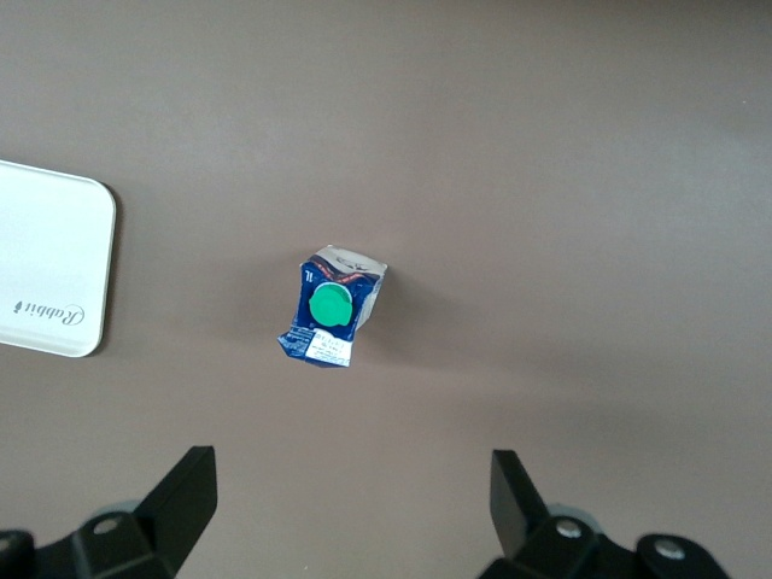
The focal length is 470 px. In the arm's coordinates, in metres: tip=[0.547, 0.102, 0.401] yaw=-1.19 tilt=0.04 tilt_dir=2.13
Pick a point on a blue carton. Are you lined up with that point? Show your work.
Blue carton: at (341, 280)
Spot straight below the gripper: (389, 300)
Error right in the picture ~ -0.033 m
Error up in the picture ~ 0.042 m
Picture right, in the arm's axes = (cos(yaw), sin(yaw)) = (cos(-1.19), sin(-1.19)) = (0.372, -0.928)
Picture up, in the arm's axes = (-sin(yaw), cos(yaw)) = (0.928, 0.372)
Move = error right * picture right + error up * picture up = -0.033 * (0.372, -0.928) + 0.042 * (0.928, 0.372) = (0.027, 0.046) m
New position = tip + move = (0.547, 0.102) + (0.027, 0.046) = (0.574, 0.148) m
Distance to move = sqrt(0.027**2 + 0.046**2) = 0.053 m
Lined up (within 0.02 m)? 0.053 >= 0.02, so no
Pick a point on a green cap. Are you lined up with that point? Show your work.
Green cap: at (331, 300)
Spot straight below the gripper: (389, 300)
Error right in the picture ~ -0.038 m
Error up in the picture ~ 0.028 m
Picture right, in the arm's axes = (cos(yaw), sin(yaw)) = (cos(-1.19), sin(-1.19)) = (0.372, -0.928)
Picture up, in the arm's axes = (-sin(yaw), cos(yaw)) = (0.928, 0.372)
Move = error right * picture right + error up * picture up = -0.038 * (0.372, -0.928) + 0.028 * (0.928, 0.372) = (0.012, 0.046) m
New position = tip + move = (0.547, 0.102) + (0.012, 0.046) = (0.559, 0.148) m
Distance to move = sqrt(0.012**2 + 0.046**2) = 0.048 m
Lined up (within 0.02 m)? 0.048 >= 0.02, so no
